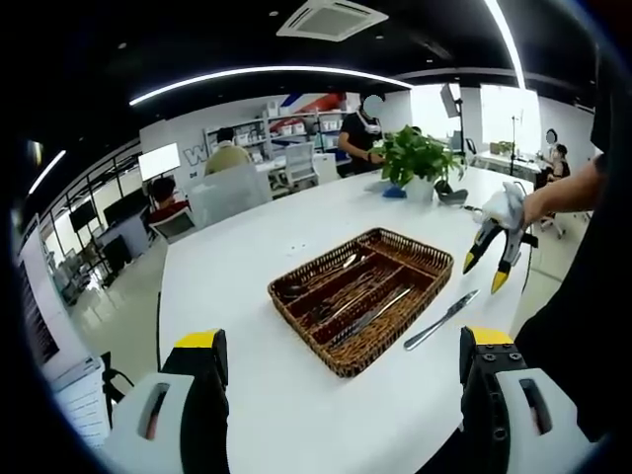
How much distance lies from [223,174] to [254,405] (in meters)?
1.12

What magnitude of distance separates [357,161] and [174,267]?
149.3cm

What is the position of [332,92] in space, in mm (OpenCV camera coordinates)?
(-73, -4196, 4721)

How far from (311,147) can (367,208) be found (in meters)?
2.28

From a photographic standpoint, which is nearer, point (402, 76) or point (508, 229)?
point (508, 229)

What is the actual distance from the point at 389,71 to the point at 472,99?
2.23 meters

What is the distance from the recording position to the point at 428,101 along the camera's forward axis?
13.773 feet

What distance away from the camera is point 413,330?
1.109 feet

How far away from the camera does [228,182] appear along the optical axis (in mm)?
1029

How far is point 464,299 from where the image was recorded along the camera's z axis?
0.37m

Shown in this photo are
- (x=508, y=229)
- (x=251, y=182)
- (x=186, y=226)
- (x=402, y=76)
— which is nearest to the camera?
(x=508, y=229)

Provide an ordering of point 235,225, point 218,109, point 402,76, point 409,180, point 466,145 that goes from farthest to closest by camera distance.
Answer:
point 402,76 > point 218,109 > point 466,145 > point 235,225 > point 409,180

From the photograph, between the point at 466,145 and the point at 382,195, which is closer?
the point at 382,195

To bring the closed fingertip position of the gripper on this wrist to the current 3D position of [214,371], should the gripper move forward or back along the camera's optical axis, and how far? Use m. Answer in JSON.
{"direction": "back", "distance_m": 0.058}

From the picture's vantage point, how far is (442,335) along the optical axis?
31.3cm

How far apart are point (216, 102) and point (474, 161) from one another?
5.29 m

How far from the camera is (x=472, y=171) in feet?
4.66

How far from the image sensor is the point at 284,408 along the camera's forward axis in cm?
23.4

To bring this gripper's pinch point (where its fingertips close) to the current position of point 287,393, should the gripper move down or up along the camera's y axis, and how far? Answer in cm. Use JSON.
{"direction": "down", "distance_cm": 18.4}

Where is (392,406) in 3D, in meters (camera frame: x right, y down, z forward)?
(0.085, 0.240, 0.227)

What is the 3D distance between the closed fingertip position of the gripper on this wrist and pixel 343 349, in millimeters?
238

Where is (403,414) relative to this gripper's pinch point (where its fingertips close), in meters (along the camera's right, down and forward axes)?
(0.102, 0.198, 0.089)

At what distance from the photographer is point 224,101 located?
3.44 m

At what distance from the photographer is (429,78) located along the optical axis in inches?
149.84

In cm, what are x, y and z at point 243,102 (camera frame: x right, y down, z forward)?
(-215.4, -330.6, 373.5)

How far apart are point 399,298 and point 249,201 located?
1.01m

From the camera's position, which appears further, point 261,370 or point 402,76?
point 402,76
